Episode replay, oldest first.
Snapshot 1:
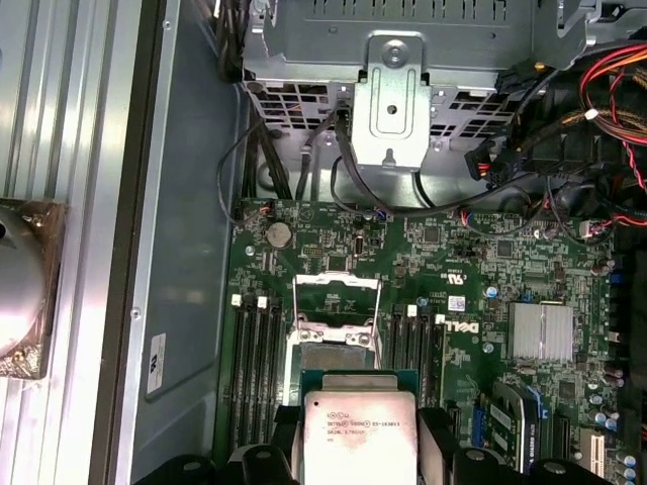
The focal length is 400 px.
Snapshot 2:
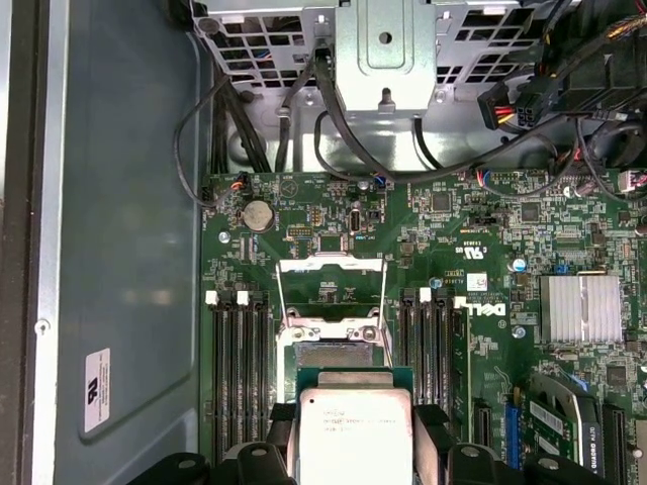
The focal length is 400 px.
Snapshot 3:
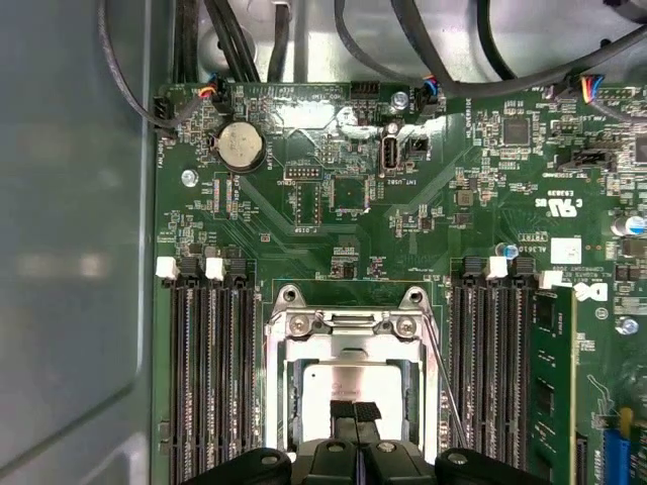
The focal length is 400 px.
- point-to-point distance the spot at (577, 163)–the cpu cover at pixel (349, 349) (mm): 126
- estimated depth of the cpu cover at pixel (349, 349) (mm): 172
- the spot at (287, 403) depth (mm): 177
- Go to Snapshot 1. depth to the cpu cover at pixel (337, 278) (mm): 323
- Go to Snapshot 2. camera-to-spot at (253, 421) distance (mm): 264
